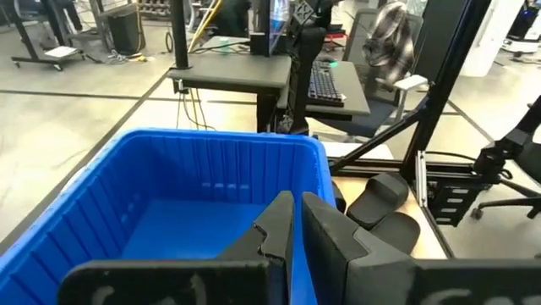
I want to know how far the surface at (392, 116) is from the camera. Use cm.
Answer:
Around 198.4 cm.
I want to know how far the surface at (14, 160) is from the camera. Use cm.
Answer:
Around 226.6 cm.
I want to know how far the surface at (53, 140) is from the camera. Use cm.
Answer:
Around 252.7 cm.
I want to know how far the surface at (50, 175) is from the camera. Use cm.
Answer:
Around 214.3 cm.
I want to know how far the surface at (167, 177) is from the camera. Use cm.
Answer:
Around 68.0 cm.
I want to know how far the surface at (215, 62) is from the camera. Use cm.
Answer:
Around 119.2 cm.
